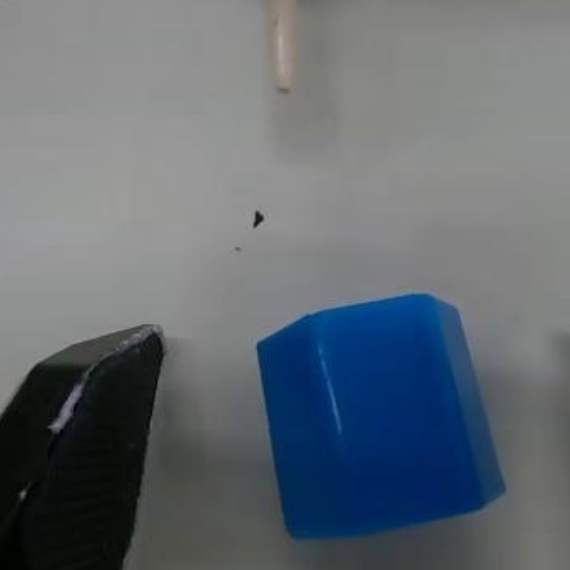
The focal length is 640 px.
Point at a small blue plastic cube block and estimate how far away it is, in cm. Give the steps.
Location: (380, 436)
Endpoints: (352, 306), (399, 526)
Size in pixels = √((399 - 352)² + (526 - 306)²) = 225 px
Actual size ≈ 2.8 cm
Distance from the camera = focal length · actual size / size in pixels = 640 · 2.8 / 225 = 8.0 cm
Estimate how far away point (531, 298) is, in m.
0.11
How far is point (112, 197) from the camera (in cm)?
11.2
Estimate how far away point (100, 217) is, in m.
0.11
